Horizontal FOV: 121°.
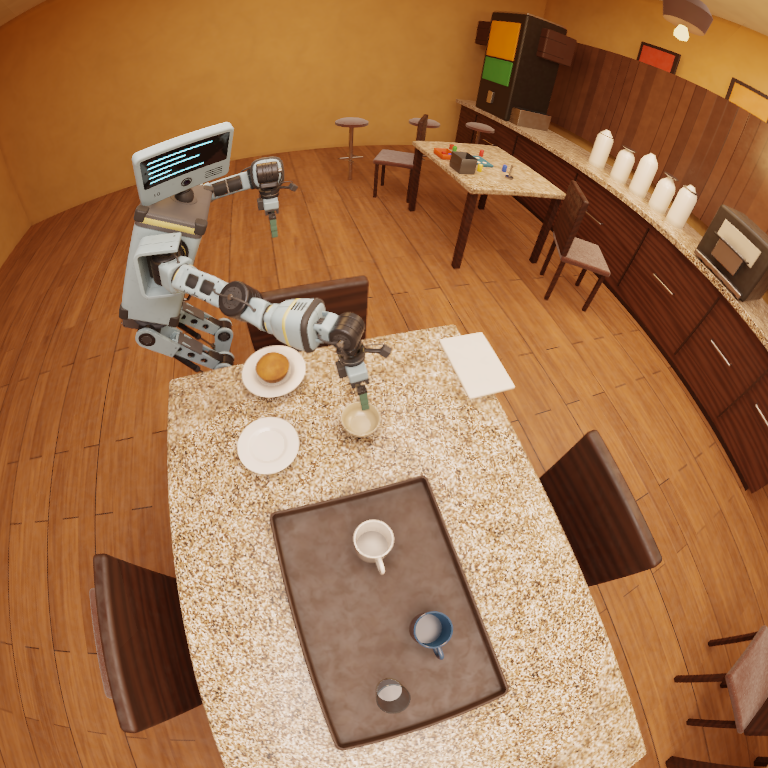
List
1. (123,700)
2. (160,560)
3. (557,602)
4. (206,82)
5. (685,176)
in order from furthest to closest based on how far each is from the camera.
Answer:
(206,82) → (685,176) → (160,560) → (557,602) → (123,700)

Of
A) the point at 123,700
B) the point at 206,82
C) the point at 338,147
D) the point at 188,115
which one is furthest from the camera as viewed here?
the point at 338,147

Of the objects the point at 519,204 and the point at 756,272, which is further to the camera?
the point at 519,204

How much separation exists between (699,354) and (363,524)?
292.0 centimetres

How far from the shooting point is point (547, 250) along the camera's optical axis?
3.229 metres

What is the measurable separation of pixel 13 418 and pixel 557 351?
13.294ft

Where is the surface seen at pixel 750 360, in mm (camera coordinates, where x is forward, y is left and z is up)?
(1656, -2619, 168)

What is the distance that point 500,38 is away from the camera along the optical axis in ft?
9.168

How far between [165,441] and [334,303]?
4.322 feet

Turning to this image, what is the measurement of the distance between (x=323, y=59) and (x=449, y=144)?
2.582 metres

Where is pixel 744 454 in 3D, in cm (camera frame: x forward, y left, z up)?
(176.3, -274.2, -53.6)

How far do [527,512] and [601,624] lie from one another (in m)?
0.409

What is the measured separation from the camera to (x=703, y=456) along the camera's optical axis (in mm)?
1931

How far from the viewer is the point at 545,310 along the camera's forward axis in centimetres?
264.6

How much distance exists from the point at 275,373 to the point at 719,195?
14.099 ft

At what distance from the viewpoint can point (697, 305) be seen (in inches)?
80.42

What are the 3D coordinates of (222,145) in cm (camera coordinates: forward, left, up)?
(85.5, 48.4, 71.5)

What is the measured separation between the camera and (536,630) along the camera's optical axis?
0.720 m

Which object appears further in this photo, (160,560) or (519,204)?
(519,204)

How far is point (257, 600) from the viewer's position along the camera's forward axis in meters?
0.734

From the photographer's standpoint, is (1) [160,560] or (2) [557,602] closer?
(2) [557,602]

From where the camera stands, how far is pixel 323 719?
0.572 m

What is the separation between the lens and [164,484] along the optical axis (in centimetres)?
162.1
